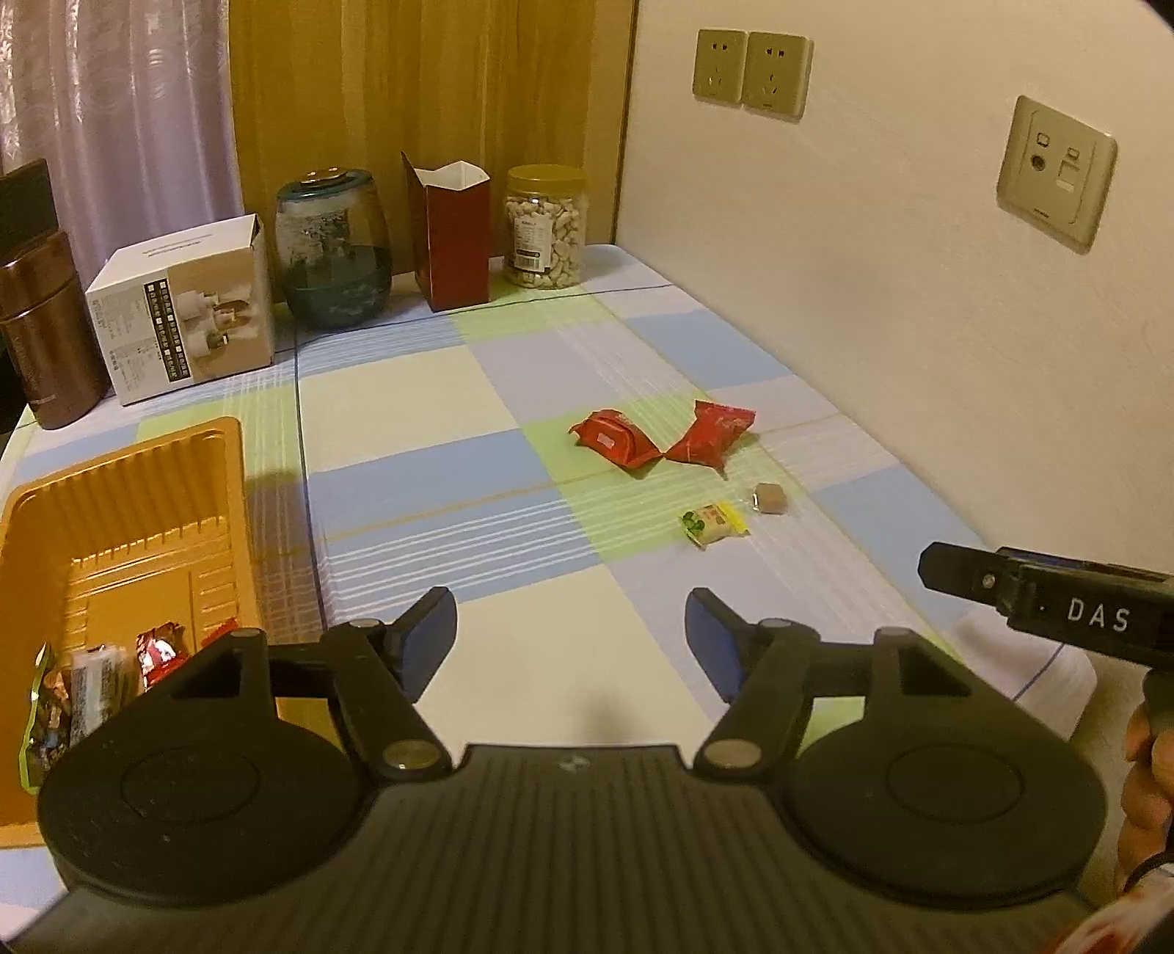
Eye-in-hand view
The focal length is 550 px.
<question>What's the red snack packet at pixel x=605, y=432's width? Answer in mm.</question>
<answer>33 millimeters</answer>
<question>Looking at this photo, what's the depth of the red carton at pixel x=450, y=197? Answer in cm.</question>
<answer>49.6 centimeters, roughly.</answer>
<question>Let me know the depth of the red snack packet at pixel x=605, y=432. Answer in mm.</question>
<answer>404 millimeters, roughly.</answer>
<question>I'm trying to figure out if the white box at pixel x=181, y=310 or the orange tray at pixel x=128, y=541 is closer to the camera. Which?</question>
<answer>Should be the orange tray.</answer>
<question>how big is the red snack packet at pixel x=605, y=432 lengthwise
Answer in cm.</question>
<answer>Probably 5.9 centimeters.</answer>
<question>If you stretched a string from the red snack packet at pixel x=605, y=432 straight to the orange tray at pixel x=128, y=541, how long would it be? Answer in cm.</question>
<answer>Somewhere around 37.5 centimeters.</answer>
